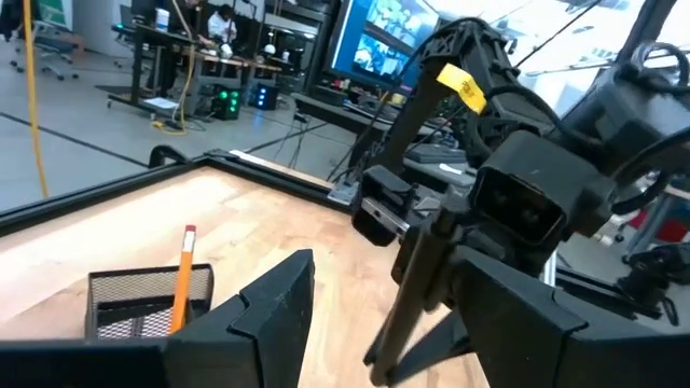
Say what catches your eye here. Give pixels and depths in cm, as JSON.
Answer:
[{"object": "orange pencil", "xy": [181, 281], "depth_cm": 23.3}]

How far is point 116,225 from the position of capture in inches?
18.20

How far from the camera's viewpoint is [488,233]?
20.1 centimetres

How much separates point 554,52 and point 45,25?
653.9 centimetres

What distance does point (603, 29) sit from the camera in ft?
13.266

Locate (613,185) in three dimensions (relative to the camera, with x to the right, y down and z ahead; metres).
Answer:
(0.125, -0.006, 0.163)

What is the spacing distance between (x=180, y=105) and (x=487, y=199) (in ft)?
14.708

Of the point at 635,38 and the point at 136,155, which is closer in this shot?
the point at 635,38

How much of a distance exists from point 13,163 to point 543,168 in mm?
3010

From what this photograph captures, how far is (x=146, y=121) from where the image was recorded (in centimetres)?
382.2

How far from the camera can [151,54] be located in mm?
4016

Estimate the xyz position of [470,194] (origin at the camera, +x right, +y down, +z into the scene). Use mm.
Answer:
(70, -2, 199)

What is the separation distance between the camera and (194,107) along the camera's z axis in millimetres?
4374

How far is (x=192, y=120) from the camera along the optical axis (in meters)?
4.410

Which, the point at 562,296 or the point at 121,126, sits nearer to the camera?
the point at 562,296

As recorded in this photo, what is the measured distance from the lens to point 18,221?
1.298ft

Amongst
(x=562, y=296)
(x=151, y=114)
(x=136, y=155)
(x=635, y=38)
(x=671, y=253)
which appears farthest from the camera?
(x=151, y=114)

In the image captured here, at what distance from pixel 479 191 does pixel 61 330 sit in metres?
0.354
